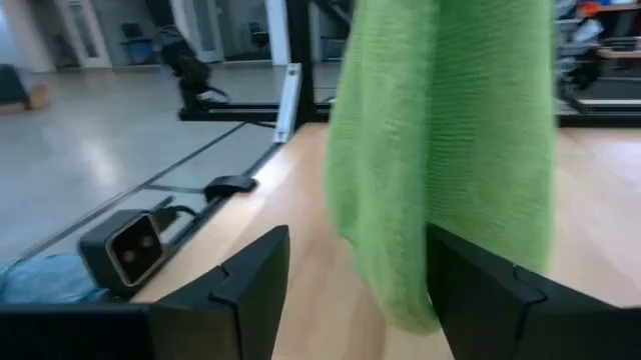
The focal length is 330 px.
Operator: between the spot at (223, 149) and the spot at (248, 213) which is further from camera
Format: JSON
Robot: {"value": "spot at (223, 149)"}
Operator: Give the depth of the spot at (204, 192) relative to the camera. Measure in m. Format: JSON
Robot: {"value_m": 0.38}
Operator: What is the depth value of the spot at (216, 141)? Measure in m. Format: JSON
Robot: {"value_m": 2.97}
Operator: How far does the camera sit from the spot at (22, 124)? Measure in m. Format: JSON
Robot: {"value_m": 3.80}
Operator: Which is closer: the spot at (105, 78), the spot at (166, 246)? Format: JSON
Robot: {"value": "spot at (166, 246)"}
